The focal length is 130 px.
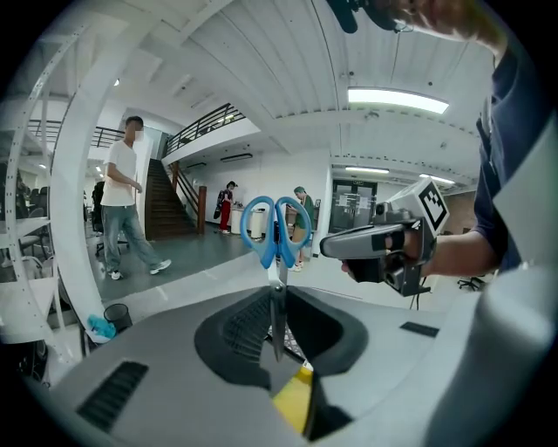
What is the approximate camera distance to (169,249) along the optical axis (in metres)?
1.897

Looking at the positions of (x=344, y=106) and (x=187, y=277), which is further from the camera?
(x=344, y=106)

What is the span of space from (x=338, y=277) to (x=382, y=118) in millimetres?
2855

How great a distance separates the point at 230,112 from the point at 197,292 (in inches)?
160.38

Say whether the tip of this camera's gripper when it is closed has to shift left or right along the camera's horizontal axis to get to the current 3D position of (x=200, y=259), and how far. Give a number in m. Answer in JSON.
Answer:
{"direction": "left", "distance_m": 1.194}

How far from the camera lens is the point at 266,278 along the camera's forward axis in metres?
2.134

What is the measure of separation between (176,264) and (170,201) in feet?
9.314

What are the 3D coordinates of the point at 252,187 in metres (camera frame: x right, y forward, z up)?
(-0.819, 3.932, 1.094)

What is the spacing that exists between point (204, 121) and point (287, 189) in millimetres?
3451

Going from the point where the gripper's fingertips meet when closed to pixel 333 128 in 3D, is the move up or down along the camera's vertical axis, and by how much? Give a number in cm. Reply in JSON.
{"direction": "up", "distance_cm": 198.8}

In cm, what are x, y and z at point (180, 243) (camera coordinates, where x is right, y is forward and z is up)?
(-197.8, 228.3, -41.2)

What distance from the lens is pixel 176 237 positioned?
254.4cm

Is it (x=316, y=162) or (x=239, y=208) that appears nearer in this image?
(x=316, y=162)

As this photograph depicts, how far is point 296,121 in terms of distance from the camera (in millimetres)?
1975

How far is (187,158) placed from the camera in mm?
3697

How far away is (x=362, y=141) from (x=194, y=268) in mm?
4045

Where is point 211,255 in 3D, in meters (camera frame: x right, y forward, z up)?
(-1.121, 2.013, -0.542)

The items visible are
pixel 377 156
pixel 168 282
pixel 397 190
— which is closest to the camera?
pixel 168 282

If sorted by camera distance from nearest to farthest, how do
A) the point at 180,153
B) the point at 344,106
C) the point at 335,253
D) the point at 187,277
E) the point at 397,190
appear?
the point at 335,253
the point at 187,277
the point at 344,106
the point at 180,153
the point at 397,190

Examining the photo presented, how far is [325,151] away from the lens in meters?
3.046

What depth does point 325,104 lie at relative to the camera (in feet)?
5.282

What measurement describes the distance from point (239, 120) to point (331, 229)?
520.9cm

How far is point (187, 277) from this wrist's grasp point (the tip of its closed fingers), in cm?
169.9

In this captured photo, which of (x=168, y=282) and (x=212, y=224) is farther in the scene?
(x=212, y=224)

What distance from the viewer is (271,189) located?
3683 millimetres

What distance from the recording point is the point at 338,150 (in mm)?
3118

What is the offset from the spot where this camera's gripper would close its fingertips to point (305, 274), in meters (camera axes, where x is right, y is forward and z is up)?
(0.489, 2.229, -0.917)
